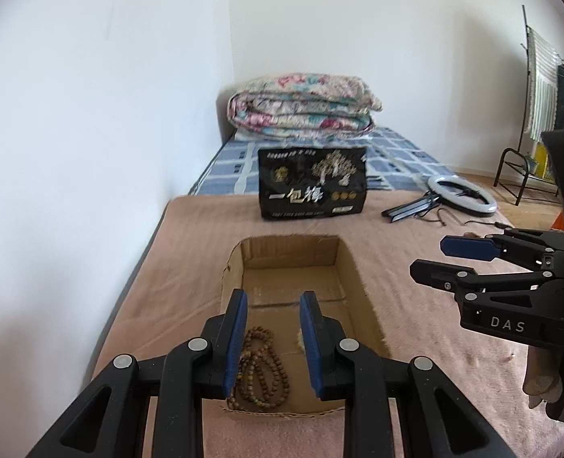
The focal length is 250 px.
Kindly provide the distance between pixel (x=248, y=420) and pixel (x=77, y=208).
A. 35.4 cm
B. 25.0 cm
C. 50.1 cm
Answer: A
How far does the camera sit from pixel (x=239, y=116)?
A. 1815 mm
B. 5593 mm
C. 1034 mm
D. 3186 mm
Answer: C
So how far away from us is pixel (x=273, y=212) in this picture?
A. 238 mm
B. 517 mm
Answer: B
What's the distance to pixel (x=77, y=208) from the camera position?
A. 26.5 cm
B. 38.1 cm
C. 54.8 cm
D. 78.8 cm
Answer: A
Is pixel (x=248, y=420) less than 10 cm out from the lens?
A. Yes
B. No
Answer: B
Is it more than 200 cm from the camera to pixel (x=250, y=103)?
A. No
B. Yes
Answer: A
